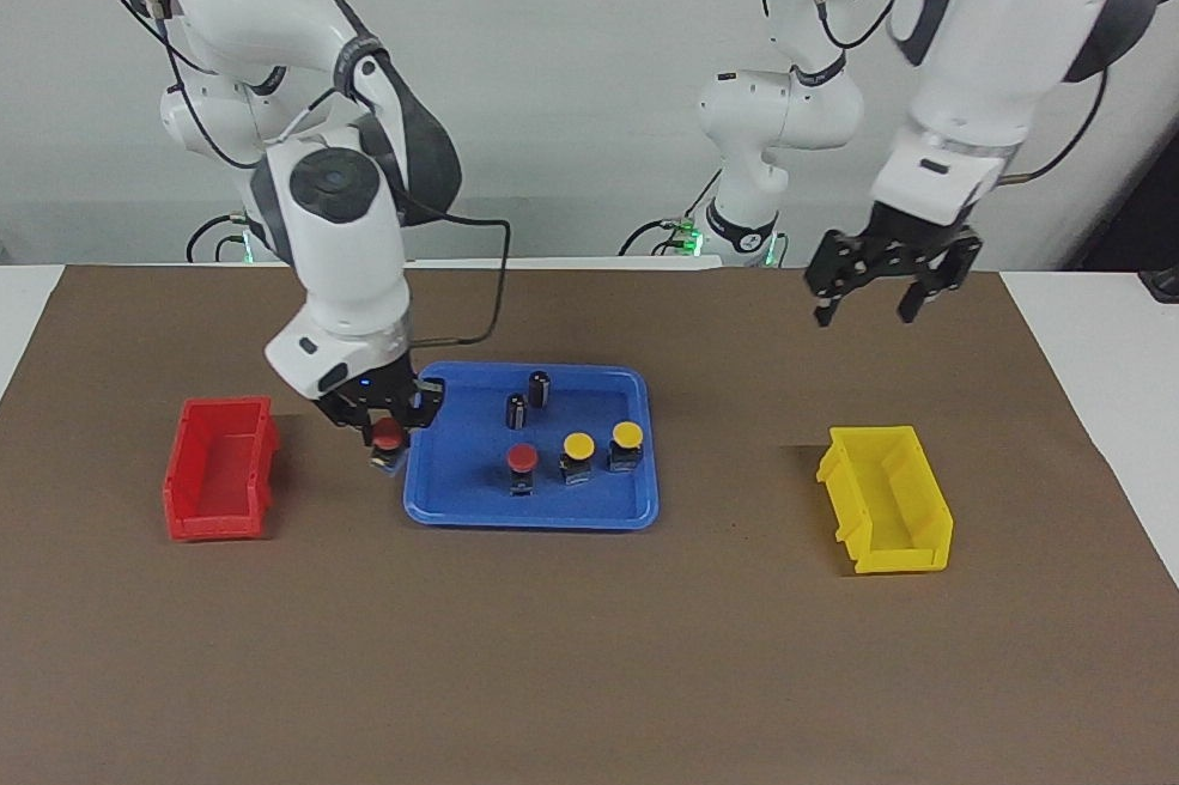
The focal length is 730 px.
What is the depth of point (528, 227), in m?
1.988
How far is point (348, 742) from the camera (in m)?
0.810
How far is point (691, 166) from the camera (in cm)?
184.7
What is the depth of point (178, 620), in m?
0.884
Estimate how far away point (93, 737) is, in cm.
80.7
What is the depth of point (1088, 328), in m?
1.201
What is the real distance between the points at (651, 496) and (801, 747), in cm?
33.2
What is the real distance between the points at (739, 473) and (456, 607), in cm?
42.9
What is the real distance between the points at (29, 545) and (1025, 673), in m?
1.229
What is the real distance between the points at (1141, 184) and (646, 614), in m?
1.985
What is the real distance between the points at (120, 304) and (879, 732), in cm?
121.8
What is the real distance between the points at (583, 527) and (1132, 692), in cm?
66.6
